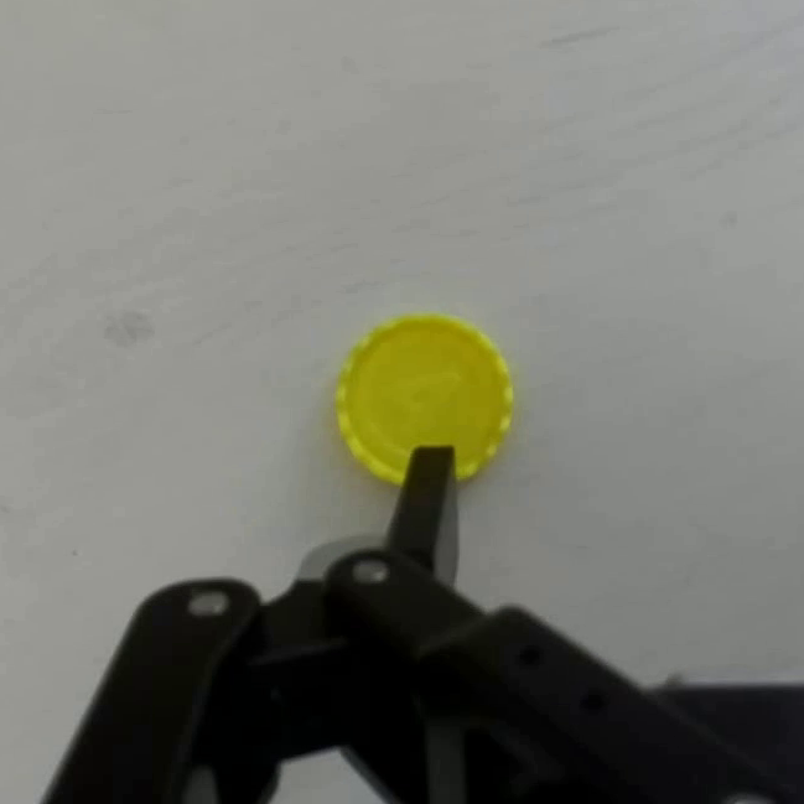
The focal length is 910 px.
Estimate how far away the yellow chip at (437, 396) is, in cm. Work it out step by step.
True size ≈ 3.2 cm
Endpoints: (335, 402), (512, 392)
Size in pixels = √((512 − 335)² + (402 − 392)²) = 177 px
Distance = focal length × true size / size in pixels = 910 × 3.2 / 177 = 16.5 cm
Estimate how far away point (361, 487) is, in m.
0.168
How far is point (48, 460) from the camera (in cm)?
16.2
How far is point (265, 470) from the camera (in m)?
0.166
